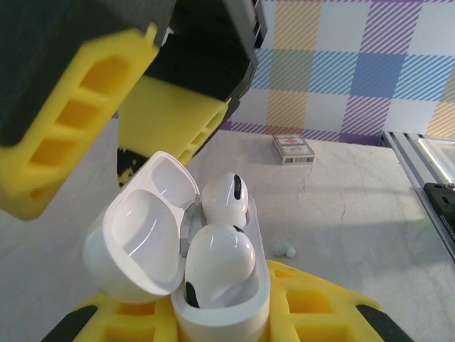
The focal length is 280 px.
Operator: If the gripper were lined up over the lid but meant to reach the white earbud seen at column 220, row 256, which way should it shift in the image, left or right?
Robot: right
Operator: If the lid should be pushed away from the white earbud seen at column 220, row 256, do the fingers go on its right or left side in the camera image?
Robot: right
Operator: For the part of the white charging case seen at column 136, row 245 to be deleted by the crop, which half of the frame should be trimmed off, left or right?
Robot: left
